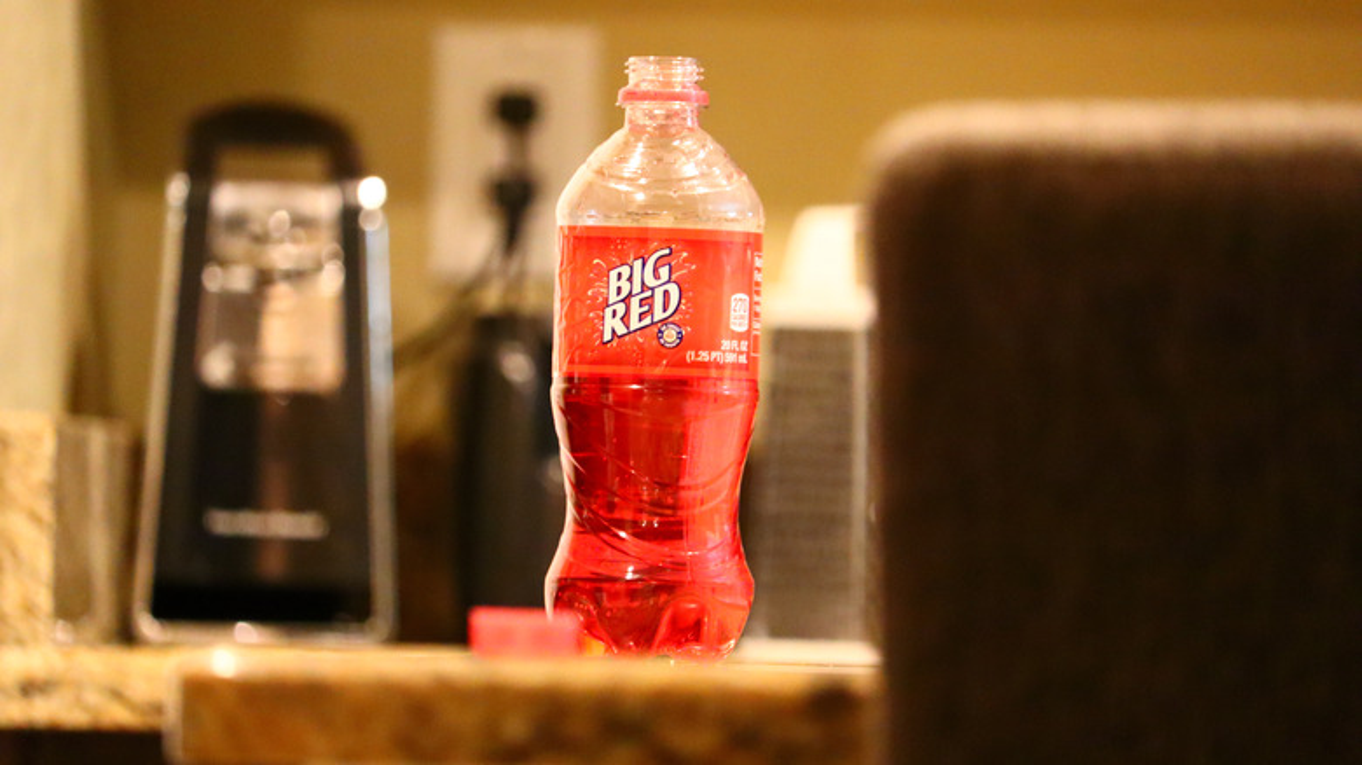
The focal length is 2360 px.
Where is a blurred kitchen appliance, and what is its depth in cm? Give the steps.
Location: (271, 388)
Opposite edges: (261, 640), (276, 105)
Size in the image = sqrt((276 - 261)^2 + (640 - 105)^2) = 535 px
True size ≈ 25.6 cm
Depth = focal length * true size / size in the image = 2360 * 25.6 / 535 = 112.9 cm
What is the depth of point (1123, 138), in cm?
54.4
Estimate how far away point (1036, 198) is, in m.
0.544
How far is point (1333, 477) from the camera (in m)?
0.545
